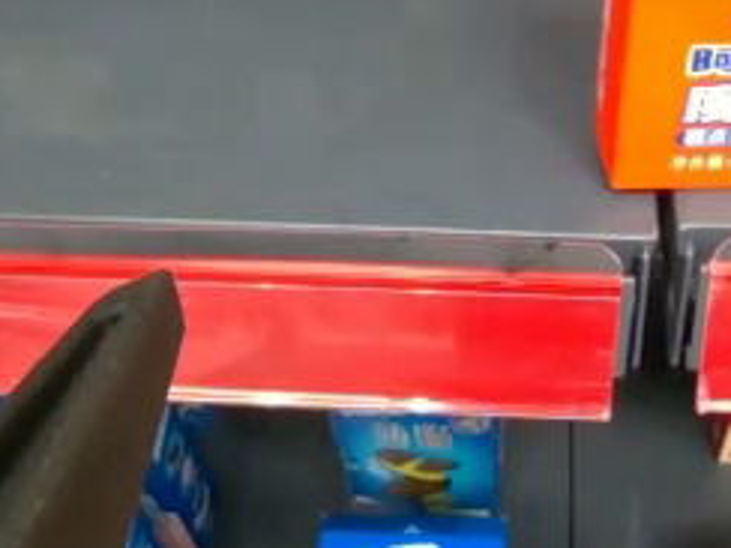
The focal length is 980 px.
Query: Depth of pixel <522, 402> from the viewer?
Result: 249 mm
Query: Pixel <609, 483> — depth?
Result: 646 mm
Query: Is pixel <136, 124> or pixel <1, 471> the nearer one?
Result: pixel <1, 471>
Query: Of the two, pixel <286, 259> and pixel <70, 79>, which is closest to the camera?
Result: pixel <286, 259>
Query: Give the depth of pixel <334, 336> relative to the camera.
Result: 250 mm
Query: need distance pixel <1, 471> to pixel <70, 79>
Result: 228 mm
